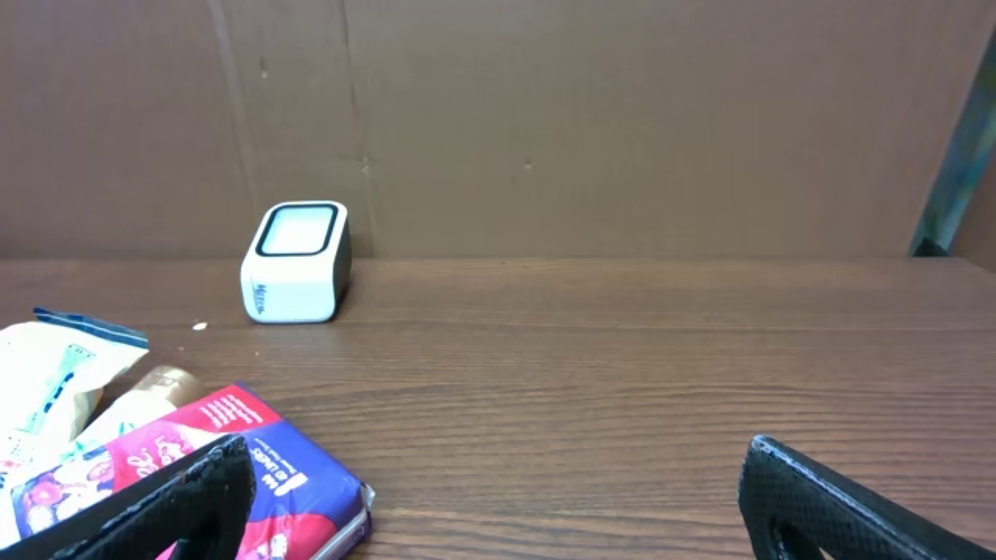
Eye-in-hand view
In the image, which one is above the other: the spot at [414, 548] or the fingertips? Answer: the fingertips
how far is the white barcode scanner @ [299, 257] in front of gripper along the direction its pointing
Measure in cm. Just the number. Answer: 38.5
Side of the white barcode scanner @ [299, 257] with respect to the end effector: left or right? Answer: left
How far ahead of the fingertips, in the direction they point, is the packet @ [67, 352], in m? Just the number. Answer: 0.226
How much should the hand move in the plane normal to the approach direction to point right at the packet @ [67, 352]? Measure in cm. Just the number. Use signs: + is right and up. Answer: [-30.3, -12.4]
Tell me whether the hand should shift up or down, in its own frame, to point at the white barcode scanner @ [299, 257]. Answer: down
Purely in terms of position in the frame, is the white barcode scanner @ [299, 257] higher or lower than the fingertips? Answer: higher
